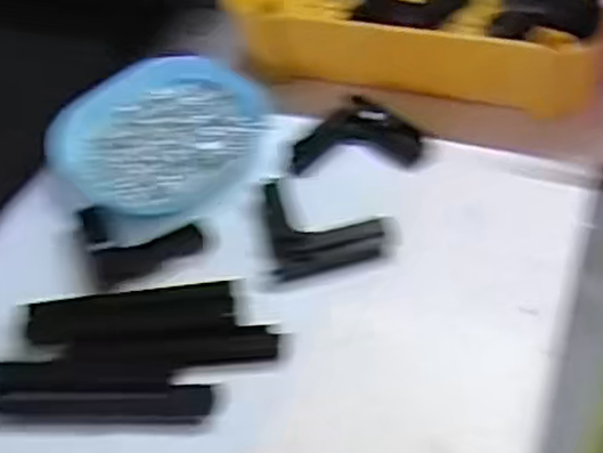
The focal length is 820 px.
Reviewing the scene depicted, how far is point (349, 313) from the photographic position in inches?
18.24

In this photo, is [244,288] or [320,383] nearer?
[320,383]

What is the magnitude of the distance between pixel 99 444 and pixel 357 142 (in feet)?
0.824

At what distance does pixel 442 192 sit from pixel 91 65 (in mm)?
293

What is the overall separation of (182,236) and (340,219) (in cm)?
10.1

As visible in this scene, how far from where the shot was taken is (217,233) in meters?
0.519

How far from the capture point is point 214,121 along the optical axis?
22.84 inches

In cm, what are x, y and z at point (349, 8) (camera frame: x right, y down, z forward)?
(3.9, -17.4, 65.2)

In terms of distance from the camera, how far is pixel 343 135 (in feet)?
1.833

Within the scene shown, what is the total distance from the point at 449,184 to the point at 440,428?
0.523 ft

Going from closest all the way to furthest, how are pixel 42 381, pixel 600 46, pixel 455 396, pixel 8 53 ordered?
pixel 455 396
pixel 42 381
pixel 600 46
pixel 8 53

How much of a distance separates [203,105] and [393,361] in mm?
247

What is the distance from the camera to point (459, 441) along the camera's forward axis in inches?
15.82

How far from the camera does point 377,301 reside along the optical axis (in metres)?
0.464

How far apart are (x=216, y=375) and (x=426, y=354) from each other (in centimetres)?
11.7

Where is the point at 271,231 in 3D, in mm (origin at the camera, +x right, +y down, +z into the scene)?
(-18, 3, 510)

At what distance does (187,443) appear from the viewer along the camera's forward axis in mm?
435

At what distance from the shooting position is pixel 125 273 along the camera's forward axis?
0.510 meters

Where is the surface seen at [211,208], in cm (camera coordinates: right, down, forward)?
(-5.8, -1.2, 53.3)

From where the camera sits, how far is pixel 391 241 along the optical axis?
0.487 meters

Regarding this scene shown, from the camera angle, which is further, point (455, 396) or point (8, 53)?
point (8, 53)

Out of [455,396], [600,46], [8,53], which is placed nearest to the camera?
[455,396]

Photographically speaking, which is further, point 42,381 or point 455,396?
point 42,381
